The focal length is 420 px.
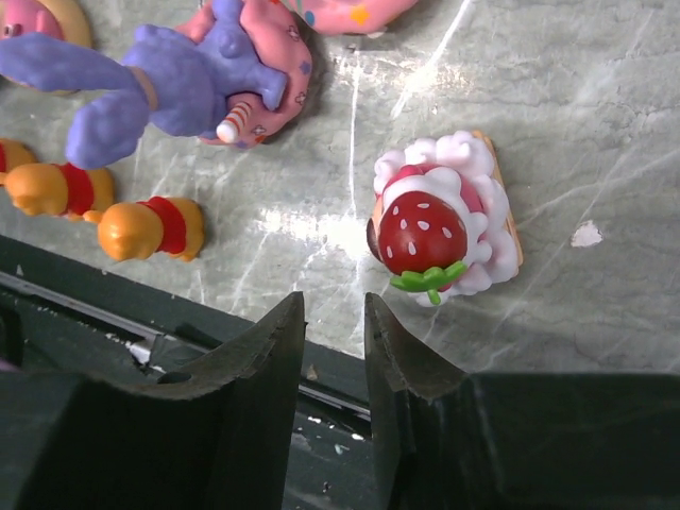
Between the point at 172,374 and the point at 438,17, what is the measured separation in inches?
5.63

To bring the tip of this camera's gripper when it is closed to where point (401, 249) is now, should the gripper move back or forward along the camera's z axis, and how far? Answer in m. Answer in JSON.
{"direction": "back", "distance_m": 0.054}

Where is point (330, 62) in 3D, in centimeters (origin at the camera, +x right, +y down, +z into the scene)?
(-0.7, -7.6, 16.6)

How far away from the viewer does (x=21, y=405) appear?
32 millimetres

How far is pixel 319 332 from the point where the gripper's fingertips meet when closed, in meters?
0.047

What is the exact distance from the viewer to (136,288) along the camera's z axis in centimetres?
24.0

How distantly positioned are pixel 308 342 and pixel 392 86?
120mm

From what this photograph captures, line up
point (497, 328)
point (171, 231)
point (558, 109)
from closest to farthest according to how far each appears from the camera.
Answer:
point (558, 109) → point (497, 328) → point (171, 231)

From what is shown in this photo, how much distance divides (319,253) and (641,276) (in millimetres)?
120

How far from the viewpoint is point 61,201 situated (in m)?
0.200

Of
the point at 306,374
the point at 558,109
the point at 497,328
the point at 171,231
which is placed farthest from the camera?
the point at 306,374

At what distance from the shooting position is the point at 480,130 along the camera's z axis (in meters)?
0.149

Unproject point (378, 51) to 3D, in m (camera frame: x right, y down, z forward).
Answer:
(0.011, -0.077, 0.158)

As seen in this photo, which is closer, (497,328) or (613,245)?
(613,245)

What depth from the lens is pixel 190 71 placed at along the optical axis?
0.141 metres

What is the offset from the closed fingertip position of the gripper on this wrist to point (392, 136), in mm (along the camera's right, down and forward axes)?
(22, -64, 12)

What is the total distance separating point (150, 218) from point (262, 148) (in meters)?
0.057

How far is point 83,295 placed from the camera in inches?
10.33

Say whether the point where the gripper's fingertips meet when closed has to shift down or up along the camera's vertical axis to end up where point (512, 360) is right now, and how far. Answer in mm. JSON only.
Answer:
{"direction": "down", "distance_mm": 23}

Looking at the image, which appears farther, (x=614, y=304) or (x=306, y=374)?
(x=306, y=374)

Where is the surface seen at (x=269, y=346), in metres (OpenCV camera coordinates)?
(-0.018, 0.021, 0.094)

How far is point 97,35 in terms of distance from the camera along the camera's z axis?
212mm

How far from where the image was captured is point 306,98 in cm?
17.3

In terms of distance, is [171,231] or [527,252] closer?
[527,252]

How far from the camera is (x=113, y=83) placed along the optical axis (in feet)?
0.403

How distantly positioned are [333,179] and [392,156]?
1.80 inches

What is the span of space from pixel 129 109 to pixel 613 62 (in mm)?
149
